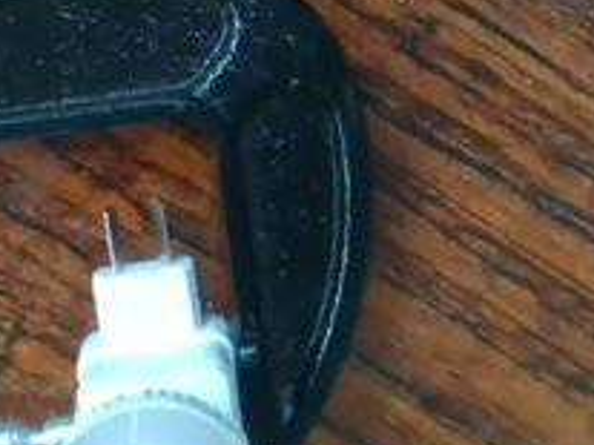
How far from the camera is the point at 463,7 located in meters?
0.353

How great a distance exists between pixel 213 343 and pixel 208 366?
1.2cm

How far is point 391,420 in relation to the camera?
1.232 ft

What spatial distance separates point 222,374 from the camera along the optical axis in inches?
12.95

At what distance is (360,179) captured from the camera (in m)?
0.344

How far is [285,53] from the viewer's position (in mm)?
337

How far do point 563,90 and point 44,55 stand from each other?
0.141 m

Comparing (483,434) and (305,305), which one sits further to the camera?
(483,434)

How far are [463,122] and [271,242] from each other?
6.3 centimetres

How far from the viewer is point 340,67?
1.114 ft

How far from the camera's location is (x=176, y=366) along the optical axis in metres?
0.333

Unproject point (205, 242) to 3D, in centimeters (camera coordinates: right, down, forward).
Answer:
(-2.5, 0.6, 36.0)

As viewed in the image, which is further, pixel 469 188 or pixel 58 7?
pixel 469 188

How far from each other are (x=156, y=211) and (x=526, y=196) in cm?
10.2

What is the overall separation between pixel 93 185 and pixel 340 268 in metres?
0.072

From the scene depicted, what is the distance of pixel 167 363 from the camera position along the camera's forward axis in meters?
0.335

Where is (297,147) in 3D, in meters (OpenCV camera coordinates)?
(0.000, -0.020, 0.342)

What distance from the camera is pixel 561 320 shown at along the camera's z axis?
0.374 metres

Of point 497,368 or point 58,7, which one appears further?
point 497,368

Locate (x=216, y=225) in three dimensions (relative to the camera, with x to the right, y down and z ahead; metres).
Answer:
(-0.022, 0.001, 0.359)

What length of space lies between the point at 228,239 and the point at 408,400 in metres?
0.074
